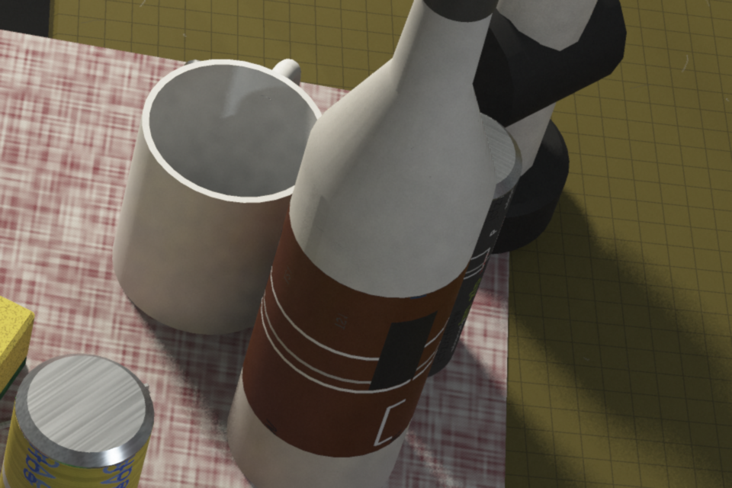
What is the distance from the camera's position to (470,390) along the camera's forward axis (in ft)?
4.38

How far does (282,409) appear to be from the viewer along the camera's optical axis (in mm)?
1235

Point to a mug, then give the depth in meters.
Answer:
(194,229), 1.272 meters

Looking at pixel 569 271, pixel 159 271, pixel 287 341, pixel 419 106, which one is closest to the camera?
pixel 419 106

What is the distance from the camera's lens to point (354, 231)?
1.14 meters

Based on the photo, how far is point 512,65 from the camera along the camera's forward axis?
1.29 m

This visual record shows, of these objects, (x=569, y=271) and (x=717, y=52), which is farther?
(x=717, y=52)

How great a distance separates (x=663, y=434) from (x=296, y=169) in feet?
0.67

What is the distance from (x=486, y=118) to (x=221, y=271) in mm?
135

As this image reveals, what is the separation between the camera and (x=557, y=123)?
1.45 metres

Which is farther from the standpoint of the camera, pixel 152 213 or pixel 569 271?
pixel 569 271

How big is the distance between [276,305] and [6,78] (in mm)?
255

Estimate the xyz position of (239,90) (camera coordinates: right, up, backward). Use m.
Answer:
(-0.056, 0.068, -1.317)

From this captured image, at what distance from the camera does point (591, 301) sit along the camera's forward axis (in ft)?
4.55

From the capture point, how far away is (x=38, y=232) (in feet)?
4.41

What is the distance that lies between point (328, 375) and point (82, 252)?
18.2cm

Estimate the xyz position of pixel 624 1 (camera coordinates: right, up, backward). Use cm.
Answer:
(13.2, 12.4, -151.8)

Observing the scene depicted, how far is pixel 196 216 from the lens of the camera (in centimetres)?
126.5
